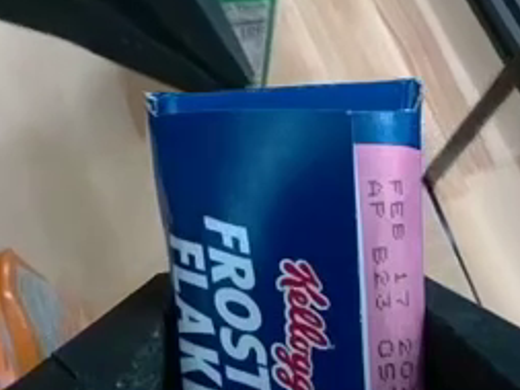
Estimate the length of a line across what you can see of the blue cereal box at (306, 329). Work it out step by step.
Real size ≈ 3.2 cm
Opposite edges: (173, 335), (422, 324)
Size in pixels = sqrt((422 - 173)^2 + (335 - 324)^2) = 249 px
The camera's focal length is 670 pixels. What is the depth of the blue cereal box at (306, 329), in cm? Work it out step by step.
Distance from the camera = focal length * real size / size in pixels = 670 * 3.2 / 249 = 8.6 cm
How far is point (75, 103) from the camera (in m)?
0.362
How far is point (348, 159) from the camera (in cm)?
7.8
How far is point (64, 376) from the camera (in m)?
0.070
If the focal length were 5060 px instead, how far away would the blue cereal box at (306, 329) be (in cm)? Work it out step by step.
Distance from the camera = focal length * real size / size in pixels = 5060 * 3.2 / 249 = 65.0 cm
